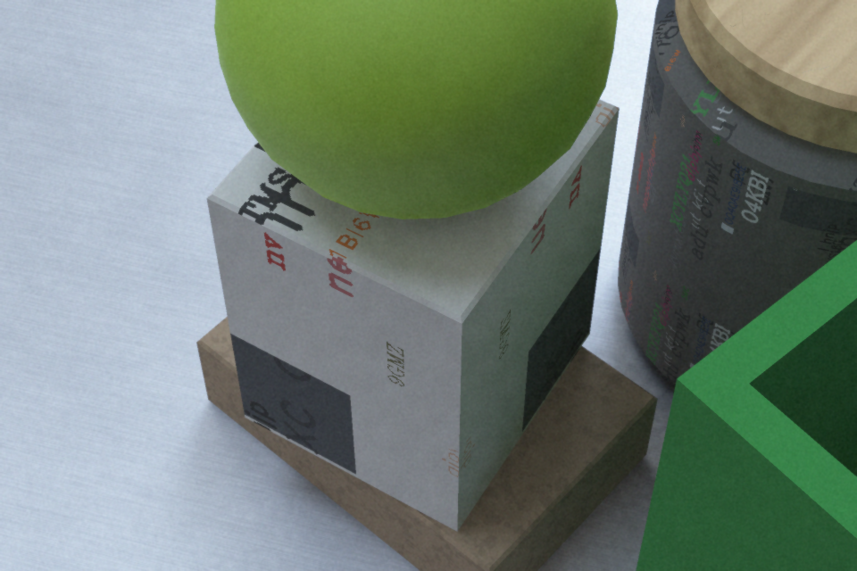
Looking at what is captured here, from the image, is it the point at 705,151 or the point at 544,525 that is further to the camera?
the point at 544,525

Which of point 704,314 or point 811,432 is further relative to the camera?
point 704,314

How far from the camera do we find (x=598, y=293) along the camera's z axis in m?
0.422

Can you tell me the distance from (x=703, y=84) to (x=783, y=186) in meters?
0.026

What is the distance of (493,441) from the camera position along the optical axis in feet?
1.130

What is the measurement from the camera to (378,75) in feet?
0.840

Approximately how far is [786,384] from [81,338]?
202mm

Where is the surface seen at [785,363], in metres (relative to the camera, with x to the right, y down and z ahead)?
(0.058, 0.013, 0.268)

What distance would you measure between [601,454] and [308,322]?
0.081m

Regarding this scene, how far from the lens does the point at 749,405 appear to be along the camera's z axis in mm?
260

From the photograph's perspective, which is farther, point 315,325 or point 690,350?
point 690,350

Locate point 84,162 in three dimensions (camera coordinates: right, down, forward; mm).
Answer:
(-94, -34, 449)

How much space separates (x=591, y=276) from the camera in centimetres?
35.8

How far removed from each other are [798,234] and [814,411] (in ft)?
0.159

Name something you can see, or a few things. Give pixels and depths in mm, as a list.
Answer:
- box [411,318]: 297 mm

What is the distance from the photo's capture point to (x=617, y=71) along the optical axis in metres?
0.469

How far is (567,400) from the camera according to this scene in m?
0.371

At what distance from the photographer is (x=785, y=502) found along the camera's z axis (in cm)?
25.7
